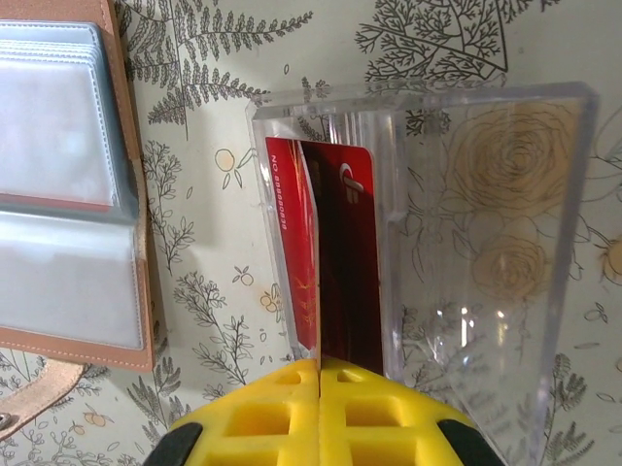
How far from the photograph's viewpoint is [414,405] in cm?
6.7

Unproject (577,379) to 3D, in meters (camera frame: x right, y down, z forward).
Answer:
(0.110, 0.061, 0.156)

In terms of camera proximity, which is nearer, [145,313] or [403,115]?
[403,115]

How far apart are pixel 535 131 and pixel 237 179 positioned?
10.6 centimetres

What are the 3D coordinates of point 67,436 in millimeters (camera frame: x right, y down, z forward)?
(-155, 129, 236)

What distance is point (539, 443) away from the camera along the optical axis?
0.173 meters

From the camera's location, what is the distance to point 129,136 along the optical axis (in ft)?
0.476

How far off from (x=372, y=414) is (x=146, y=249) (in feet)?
0.410

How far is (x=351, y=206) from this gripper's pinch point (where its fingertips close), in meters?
0.043

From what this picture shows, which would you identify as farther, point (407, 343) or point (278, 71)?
point (407, 343)

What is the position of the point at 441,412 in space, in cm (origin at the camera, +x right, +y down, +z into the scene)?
(2.2, 3.1, 6.4)

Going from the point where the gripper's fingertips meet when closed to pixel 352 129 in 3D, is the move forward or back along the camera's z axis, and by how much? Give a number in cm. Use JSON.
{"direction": "forward", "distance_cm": 3.6}

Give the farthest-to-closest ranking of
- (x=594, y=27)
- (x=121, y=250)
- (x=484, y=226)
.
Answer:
(x=121, y=250)
(x=484, y=226)
(x=594, y=27)

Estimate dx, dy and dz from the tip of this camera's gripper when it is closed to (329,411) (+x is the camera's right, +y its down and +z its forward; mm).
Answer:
(2, -5, -28)

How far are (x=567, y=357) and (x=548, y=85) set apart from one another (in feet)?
0.353

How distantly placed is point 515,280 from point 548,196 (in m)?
0.034

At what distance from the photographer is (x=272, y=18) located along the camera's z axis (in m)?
0.123

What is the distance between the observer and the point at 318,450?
55 millimetres

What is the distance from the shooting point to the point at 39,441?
9.61 inches

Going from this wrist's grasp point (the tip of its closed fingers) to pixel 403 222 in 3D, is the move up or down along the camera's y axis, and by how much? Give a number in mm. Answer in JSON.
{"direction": "up", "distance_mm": 39}

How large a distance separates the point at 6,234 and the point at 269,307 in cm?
11.9

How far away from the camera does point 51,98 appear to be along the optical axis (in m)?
0.133

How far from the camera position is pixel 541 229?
13.5cm

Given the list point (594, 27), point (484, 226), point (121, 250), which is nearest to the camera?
point (594, 27)

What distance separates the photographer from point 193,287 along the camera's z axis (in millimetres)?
172

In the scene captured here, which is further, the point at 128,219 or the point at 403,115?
the point at 128,219

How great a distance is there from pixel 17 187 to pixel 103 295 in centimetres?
5.5
